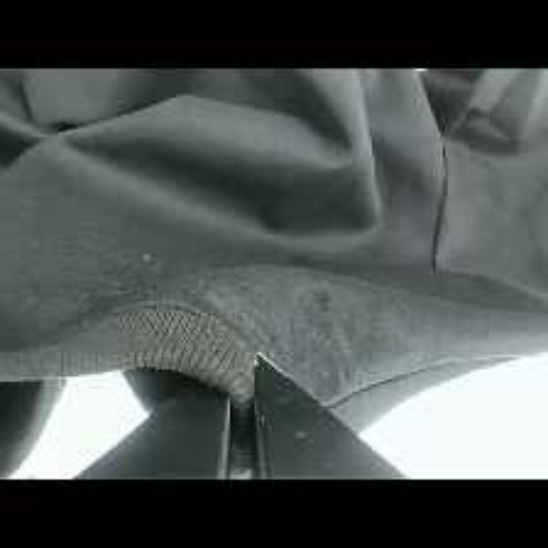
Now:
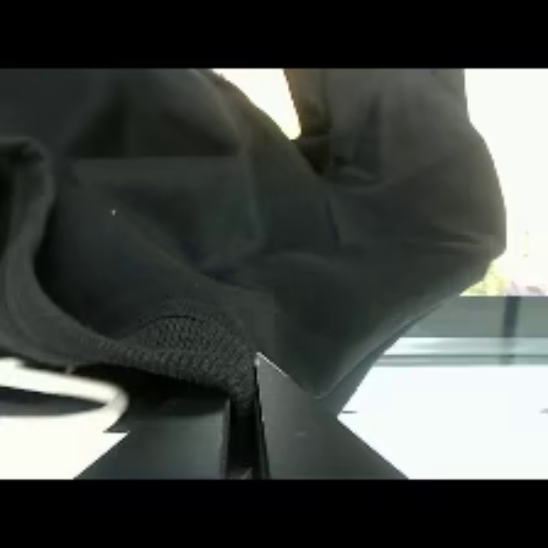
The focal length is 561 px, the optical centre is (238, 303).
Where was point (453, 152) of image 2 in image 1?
out of view
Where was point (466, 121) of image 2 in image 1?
out of view
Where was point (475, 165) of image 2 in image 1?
out of view
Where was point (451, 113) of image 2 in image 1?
out of view
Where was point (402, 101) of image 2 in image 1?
out of view
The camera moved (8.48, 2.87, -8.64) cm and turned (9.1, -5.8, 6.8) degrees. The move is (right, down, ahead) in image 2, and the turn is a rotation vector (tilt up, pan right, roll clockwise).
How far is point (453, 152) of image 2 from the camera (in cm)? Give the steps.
Same point in image 1: out of view, so can't triangulate
Depth: about 39.8 cm
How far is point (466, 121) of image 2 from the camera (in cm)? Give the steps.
Same point in image 1: out of view, so can't triangulate
Depth: about 39.7 cm
